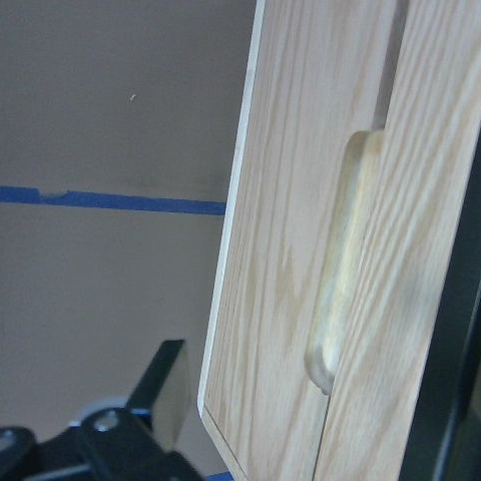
1. Lateral shift needed to align the end effector with the handle seen at <359, 172> (millimetres)?
right by 16 mm
2. Would the jaws have to travel up or down in the wrist-cam image to be aimed directly at the handle seen at <359, 172>?
up
3. Along the gripper's pointing direction, how far is the fingertip plane from the handle seen at <359, 172> (millimetres)?
69 mm
